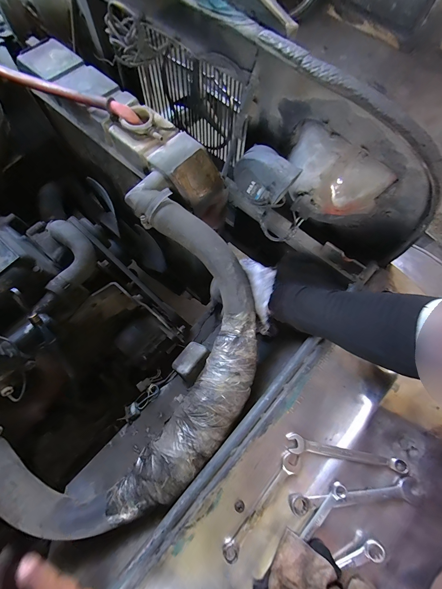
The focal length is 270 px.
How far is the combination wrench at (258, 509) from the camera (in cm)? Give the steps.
Edge pixels: (297, 454), (225, 560)
Actual size parallel to the image plane ≈ 16.7 cm
Size in pixels = √((297 − 225)² + (560 − 454)²) = 128 px
Depth = focal length × actual size / size in pixels = 270 × 16.7 / 128 = 35.2 cm
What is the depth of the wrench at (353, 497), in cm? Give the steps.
Edge pixels: (288, 502), (418, 485)
Actual size parallel to the image plane ≈ 16.8 cm
Size in pixels = √((418 − 288)² + (502 − 485)²) = 131 px
Depth = focal length × actual size / size in pixels = 270 × 16.8 / 131 = 34.6 cm
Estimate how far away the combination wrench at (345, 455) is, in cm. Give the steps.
Edge pixels: (286, 449), (408, 466)
Actual size parallel to the image plane ≈ 16.8 cm
Size in pixels = √((408 − 286)² + (466 − 449)²) = 123 px
Depth = focal length × actual size / size in pixels = 270 × 16.8 / 123 = 36.9 cm
